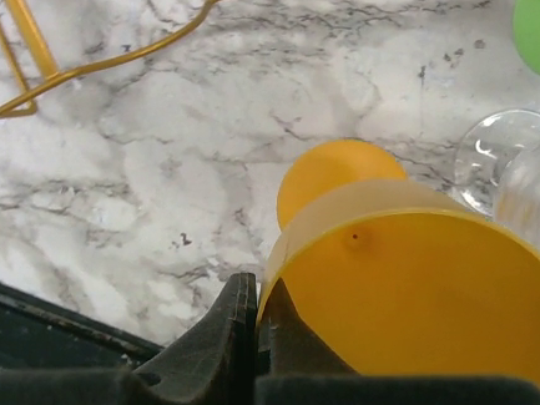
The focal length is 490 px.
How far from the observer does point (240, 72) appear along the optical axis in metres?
0.323

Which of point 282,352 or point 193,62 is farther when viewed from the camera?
point 193,62

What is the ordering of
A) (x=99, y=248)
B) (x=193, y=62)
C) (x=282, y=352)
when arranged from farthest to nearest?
(x=99, y=248) > (x=193, y=62) > (x=282, y=352)

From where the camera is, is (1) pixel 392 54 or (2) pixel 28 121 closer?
(1) pixel 392 54

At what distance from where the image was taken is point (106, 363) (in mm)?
400

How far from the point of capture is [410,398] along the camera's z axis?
0.032 m

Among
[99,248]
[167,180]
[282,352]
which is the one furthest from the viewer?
[99,248]

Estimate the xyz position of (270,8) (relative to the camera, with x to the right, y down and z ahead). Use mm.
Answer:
(0, -121, 310)

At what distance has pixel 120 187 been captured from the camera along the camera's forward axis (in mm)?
360

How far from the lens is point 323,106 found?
1.036ft

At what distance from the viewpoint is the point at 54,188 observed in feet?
1.220

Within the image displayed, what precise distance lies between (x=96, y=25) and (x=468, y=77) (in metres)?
0.244

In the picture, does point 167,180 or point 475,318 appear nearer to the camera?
point 475,318

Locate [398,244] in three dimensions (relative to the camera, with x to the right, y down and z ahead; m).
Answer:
(0.048, 0.016, 0.181)

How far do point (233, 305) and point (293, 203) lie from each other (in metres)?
0.154

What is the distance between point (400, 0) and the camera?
29.3 cm

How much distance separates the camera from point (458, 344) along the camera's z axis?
156mm

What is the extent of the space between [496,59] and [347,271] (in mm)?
182

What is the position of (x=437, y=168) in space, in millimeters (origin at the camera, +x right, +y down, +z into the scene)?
(106, -21, 309)

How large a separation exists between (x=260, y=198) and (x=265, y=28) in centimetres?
11.1

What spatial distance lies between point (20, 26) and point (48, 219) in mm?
147

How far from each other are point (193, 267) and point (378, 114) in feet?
0.558

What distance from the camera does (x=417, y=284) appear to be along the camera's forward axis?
0.174 metres
